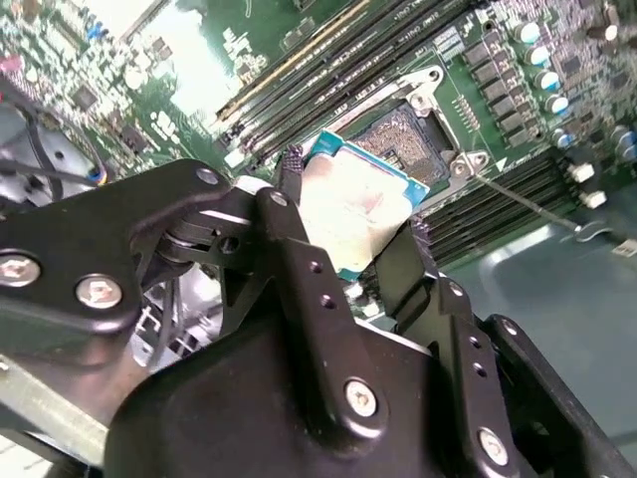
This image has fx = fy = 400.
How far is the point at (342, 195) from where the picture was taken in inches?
Roughly 5.6 inches.
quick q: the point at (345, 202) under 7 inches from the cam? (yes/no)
Yes.
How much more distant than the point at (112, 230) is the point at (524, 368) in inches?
Roughly 1.1 inches.
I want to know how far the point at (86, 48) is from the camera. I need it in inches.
Roughly 8.0 inches.
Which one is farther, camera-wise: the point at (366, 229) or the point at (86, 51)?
The point at (86, 51).
